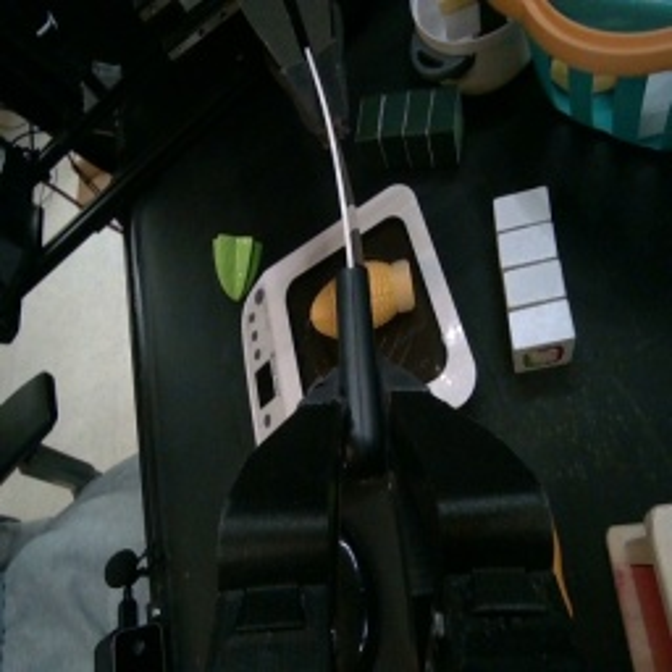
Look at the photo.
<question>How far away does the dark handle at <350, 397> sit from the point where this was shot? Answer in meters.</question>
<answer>0.120 meters</answer>
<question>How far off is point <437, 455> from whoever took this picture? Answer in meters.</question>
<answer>0.086 meters</answer>
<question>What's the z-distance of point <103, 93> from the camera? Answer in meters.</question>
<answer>0.619 meters</answer>
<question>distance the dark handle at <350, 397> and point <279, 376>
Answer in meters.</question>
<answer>0.232 meters</answer>
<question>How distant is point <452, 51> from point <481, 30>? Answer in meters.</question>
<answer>0.029 meters</answer>
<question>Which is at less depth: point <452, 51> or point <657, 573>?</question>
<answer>point <657, 573></answer>
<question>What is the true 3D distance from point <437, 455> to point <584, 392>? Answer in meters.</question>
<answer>0.242 meters</answer>
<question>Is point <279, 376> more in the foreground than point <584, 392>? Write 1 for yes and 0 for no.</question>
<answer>0</answer>
